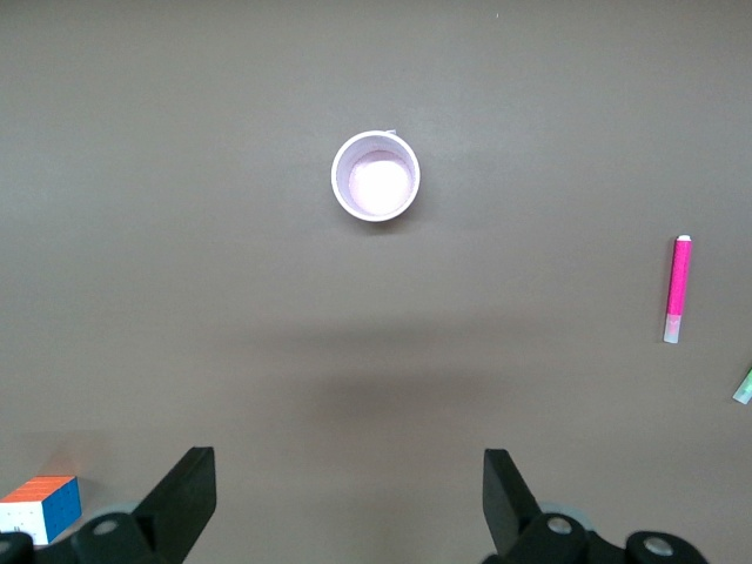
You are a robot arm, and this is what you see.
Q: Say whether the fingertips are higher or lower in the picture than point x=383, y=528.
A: higher
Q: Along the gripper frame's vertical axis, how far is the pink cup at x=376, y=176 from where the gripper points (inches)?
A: 6.3 inches up
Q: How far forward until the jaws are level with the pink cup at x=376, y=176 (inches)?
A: 15.5 inches
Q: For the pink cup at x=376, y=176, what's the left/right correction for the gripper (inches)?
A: 0.2 inches right
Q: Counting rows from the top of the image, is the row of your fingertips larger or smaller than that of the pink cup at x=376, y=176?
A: larger
